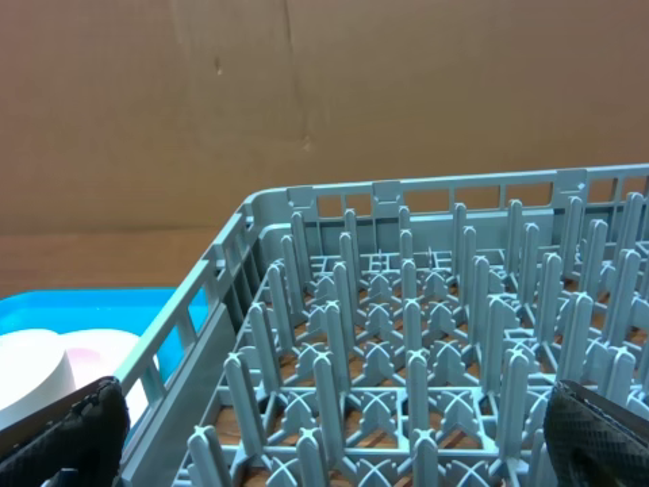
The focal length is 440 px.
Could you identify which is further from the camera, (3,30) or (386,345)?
(3,30)

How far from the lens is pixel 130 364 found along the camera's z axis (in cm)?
24.3

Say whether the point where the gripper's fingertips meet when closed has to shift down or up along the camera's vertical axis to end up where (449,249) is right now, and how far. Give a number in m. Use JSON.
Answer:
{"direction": "up", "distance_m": 0.028}

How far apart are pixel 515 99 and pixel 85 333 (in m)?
0.53

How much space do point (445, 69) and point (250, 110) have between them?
257mm

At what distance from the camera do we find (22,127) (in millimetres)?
670

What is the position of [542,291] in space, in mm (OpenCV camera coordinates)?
(164, 36, 324)

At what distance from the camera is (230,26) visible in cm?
55.0

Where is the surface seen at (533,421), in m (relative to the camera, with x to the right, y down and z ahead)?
(0.128, 0.109, 0.265)

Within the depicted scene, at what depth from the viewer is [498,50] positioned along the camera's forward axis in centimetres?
50.9

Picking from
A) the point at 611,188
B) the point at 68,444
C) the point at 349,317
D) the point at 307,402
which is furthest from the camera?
the point at 611,188

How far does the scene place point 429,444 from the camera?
9.31 inches

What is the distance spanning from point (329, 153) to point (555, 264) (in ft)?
1.17

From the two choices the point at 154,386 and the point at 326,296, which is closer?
the point at 154,386

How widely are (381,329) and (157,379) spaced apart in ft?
0.64

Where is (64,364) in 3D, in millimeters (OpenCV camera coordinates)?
(-160, 74, 272)

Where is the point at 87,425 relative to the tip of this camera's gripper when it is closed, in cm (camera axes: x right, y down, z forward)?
(-4.6, -0.1, -1.3)

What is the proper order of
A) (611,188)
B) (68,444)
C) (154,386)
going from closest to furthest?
(68,444)
(154,386)
(611,188)

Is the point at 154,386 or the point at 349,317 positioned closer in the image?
the point at 154,386

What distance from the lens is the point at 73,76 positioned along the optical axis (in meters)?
0.62

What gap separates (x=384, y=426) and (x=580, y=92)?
1.507ft

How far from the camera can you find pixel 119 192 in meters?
0.69

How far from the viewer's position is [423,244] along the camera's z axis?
0.48 meters

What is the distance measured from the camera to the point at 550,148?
0.55 meters

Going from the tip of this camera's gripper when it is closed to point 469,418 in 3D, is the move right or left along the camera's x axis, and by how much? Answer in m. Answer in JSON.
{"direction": "right", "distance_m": 0.093}

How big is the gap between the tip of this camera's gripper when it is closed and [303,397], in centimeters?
23.1

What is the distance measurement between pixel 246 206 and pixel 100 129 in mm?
336
